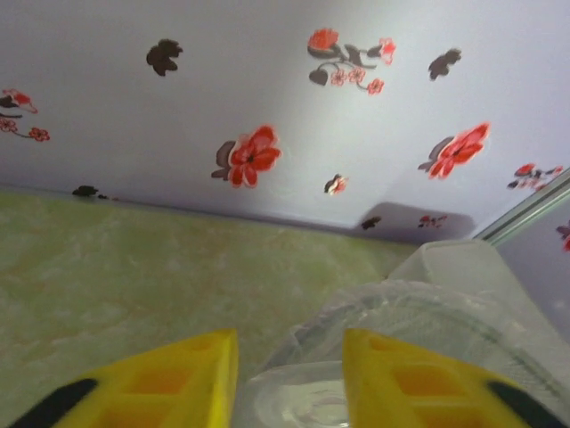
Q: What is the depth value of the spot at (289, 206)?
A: About 594 millimetres from the camera.
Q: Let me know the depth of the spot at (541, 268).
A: Looks like 697 millimetres.
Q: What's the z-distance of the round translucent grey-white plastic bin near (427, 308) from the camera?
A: That's 200 millimetres.
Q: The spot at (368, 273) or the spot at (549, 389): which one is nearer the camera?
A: The nearer one is the spot at (549, 389).
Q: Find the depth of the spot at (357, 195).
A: I'd estimate 606 millimetres.
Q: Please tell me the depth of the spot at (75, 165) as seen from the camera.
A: Depth: 450 millimetres.
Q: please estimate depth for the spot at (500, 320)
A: 211 millimetres or so.
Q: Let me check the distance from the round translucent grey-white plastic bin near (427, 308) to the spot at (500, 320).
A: That's roughly 52 millimetres.
